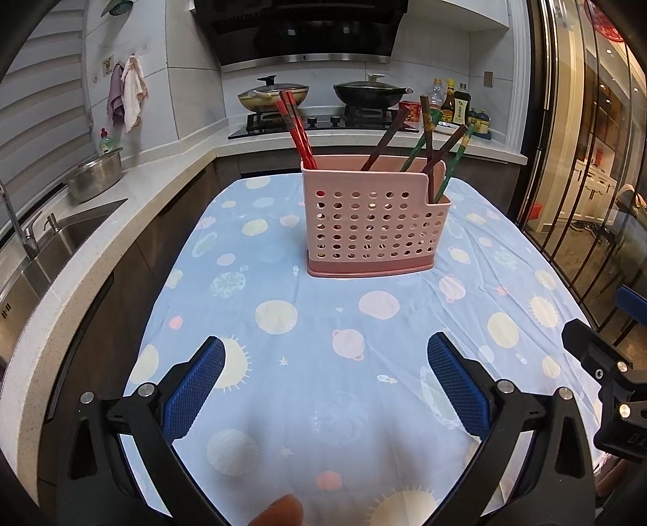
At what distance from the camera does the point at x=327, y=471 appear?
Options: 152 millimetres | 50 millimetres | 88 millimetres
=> 152 millimetres
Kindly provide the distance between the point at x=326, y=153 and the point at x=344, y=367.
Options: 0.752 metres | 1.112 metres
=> 0.752 metres
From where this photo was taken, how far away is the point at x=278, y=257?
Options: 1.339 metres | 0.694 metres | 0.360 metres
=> 0.360 metres
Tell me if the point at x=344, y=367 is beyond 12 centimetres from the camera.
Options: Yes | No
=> Yes
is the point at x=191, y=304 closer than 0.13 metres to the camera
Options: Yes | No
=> No
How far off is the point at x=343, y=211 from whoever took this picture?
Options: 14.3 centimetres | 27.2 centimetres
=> 27.2 centimetres
